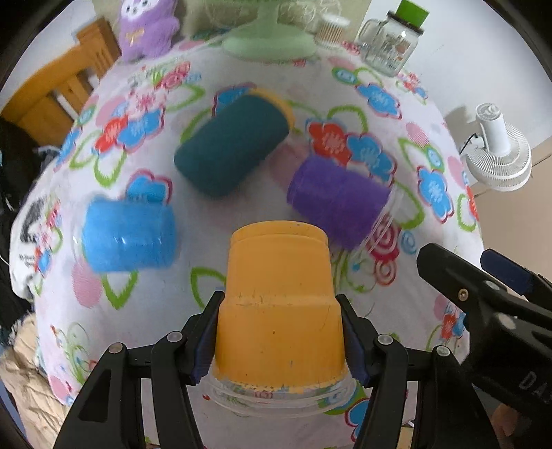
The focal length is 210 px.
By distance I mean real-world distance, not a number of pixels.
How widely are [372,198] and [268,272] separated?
0.10 meters

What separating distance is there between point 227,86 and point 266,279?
0.28m

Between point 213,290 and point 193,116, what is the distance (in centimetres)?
20.9

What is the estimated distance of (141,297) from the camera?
0.563ft

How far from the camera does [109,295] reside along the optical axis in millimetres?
166

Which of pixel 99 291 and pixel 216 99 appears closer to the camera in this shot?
pixel 99 291

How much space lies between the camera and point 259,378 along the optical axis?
2.63 inches

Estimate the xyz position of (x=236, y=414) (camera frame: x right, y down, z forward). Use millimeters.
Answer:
(-41, 175, 157)

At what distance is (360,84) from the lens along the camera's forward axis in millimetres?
264

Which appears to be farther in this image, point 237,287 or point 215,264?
point 215,264

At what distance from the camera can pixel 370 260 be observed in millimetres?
203

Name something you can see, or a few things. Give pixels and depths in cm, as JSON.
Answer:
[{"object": "orange cup", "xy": [279, 311], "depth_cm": 7.8}]

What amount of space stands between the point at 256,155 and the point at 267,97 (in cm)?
6.0

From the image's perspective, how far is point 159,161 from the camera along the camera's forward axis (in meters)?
0.20

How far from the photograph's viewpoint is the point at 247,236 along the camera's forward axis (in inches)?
3.78

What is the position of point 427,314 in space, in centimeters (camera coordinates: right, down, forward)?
(18.2, 8.9, 19.8)

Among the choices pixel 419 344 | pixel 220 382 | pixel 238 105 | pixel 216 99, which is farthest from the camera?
pixel 216 99

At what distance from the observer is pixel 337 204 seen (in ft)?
0.49
